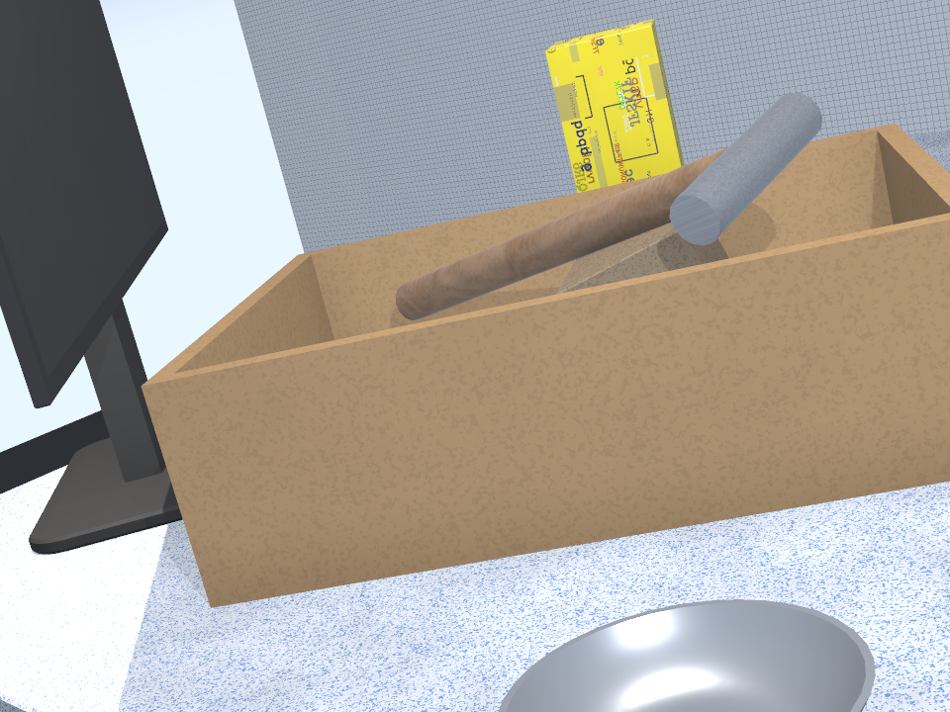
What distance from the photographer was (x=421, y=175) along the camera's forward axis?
5.723m

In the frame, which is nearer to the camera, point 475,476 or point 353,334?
point 475,476

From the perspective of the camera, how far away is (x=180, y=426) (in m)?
0.706

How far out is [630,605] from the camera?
617 mm

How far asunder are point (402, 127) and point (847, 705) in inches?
210.29

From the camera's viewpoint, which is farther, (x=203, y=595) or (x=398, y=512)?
(x=203, y=595)

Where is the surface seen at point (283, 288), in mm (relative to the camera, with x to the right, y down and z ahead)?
(-119, -42, 903)

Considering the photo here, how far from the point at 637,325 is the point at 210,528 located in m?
0.236

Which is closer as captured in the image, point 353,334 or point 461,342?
point 461,342

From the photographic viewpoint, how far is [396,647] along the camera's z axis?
63.4 cm

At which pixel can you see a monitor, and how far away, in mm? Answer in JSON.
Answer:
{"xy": [78, 258], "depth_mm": 821}

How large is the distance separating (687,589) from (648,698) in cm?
9.9

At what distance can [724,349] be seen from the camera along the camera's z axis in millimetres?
658

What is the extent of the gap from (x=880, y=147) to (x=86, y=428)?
457.5 centimetres

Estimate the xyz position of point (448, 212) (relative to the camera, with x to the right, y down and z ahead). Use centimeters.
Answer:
(-10.3, -56.6, 569.4)

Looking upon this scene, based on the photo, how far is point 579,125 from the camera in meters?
0.965

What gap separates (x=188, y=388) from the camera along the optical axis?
0.700 metres

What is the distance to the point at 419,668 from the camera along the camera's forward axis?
608 millimetres
